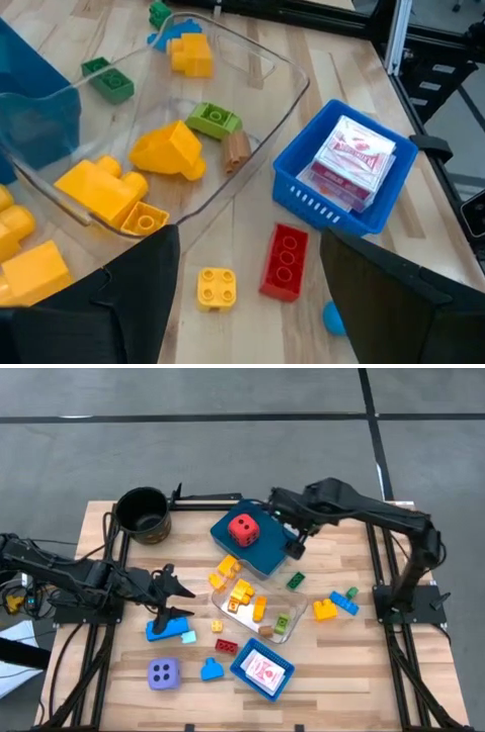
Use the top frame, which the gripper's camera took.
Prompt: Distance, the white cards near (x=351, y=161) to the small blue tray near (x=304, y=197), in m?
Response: 0.063

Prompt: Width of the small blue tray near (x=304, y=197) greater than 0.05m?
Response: yep

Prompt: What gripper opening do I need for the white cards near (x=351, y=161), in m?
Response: 0.067

